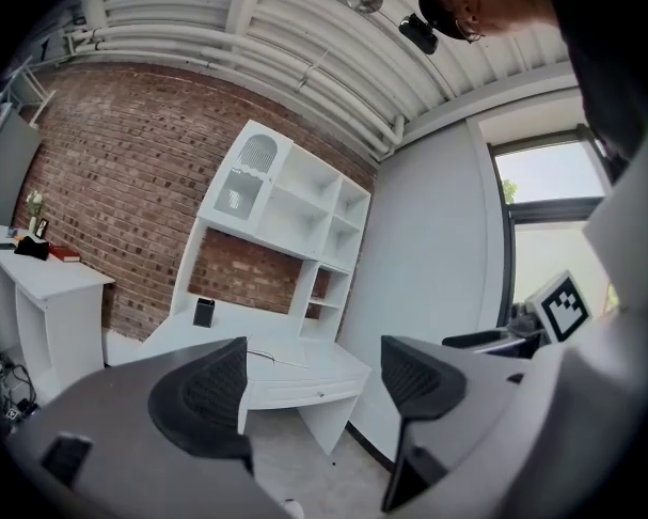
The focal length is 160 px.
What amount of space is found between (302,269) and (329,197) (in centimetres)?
55.7

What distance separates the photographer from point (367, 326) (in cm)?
125.2

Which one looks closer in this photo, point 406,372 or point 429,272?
point 406,372

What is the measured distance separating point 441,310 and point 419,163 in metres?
1.275

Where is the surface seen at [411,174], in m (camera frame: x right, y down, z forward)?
(0.822, -0.791, 1.303)

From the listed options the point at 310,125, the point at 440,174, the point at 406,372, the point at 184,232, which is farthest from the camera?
the point at 310,125

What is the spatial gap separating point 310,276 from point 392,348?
95.3 cm

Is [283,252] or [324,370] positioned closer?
[324,370]

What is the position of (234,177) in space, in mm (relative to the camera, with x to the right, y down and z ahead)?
(-460, -423, 711)

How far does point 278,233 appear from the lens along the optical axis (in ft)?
3.575

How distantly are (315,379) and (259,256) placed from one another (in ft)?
2.774

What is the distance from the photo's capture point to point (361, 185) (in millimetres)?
1590

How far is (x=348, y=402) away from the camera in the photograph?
753mm

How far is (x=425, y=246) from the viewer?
3.414 ft

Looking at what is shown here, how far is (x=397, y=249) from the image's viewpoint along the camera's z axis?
1241 millimetres

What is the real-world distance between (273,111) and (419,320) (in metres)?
2.011

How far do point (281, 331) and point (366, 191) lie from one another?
1.204 m

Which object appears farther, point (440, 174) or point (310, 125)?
point (310, 125)

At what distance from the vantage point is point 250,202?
760 mm

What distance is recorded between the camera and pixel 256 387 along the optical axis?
454mm

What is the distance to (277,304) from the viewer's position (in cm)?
116.3

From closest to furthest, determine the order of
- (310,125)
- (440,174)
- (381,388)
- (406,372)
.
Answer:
(406,372)
(381,388)
(440,174)
(310,125)

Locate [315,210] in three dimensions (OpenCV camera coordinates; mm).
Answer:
(-56, -328, 1055)
